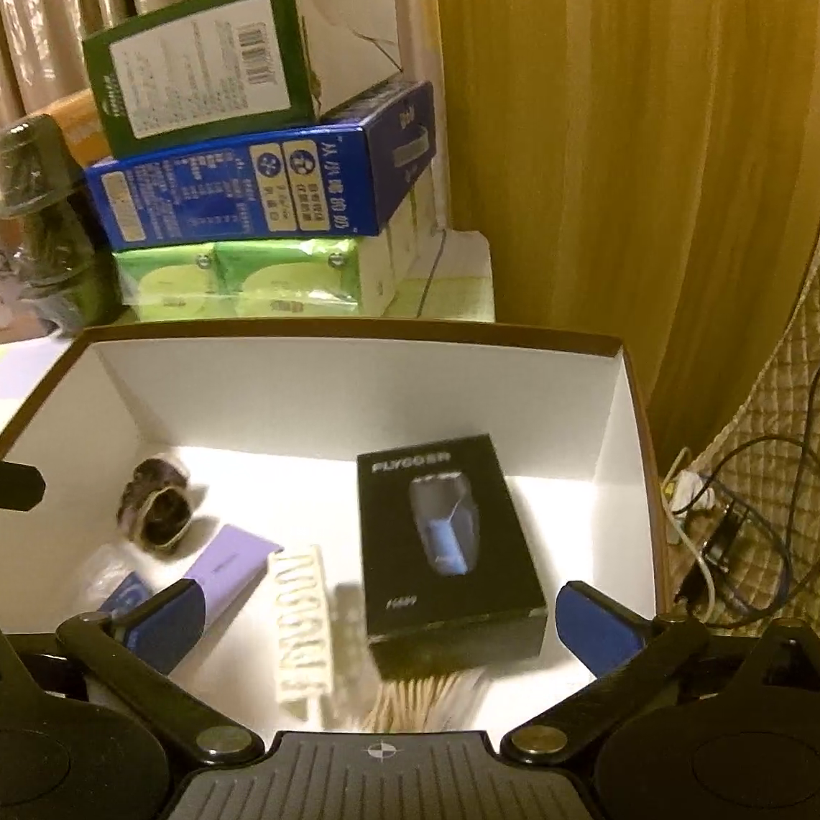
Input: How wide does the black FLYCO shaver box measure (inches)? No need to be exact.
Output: approximately 3 in
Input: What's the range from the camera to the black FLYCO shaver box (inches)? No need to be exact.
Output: approximately 9 in
